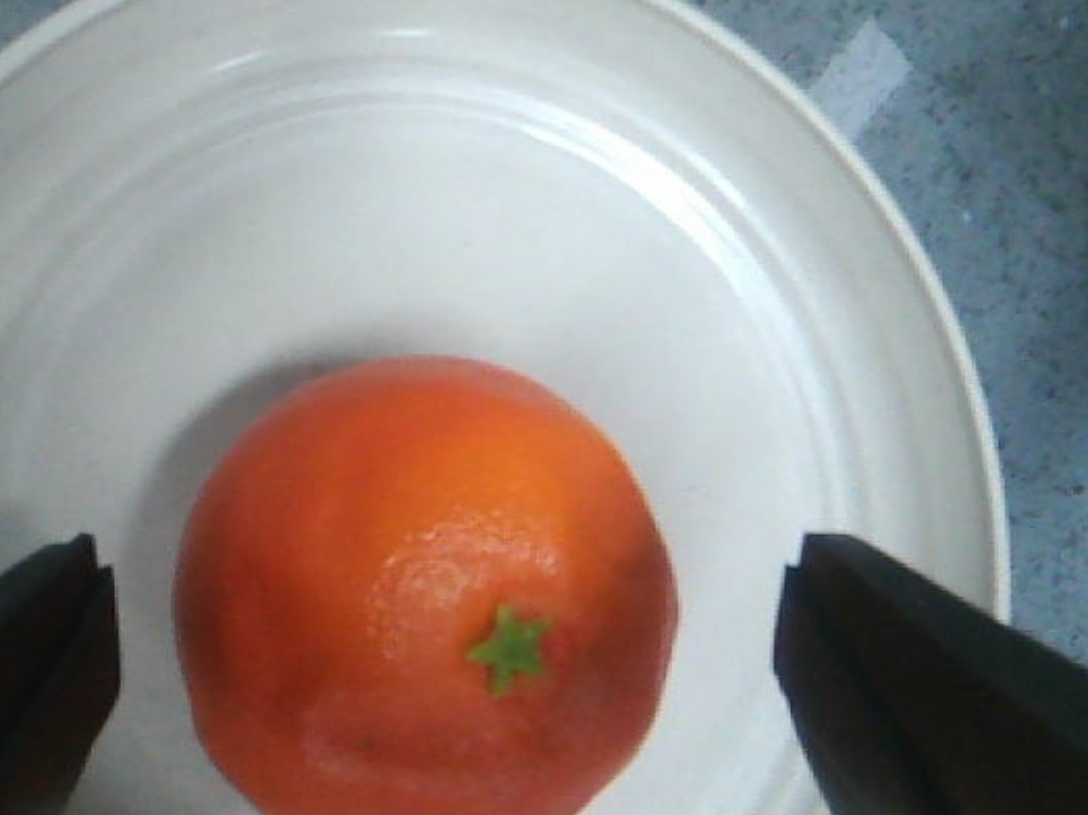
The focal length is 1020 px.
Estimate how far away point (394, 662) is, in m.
0.118
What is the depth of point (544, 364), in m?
0.192
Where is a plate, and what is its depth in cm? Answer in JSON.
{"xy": [292, 154], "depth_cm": 17.8}
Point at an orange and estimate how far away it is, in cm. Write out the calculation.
Position in the image: (427, 606)
Endpoints: (245, 794), (596, 430)
Span in the image = sqrt((596 - 245)^2 + (794 - 430)^2) = 506 px
Real span: about 6.4 cm
Depth = focal length * real span / span in the image = 1020 * 6.4 / 506 = 12.9 cm
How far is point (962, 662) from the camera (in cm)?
7.7
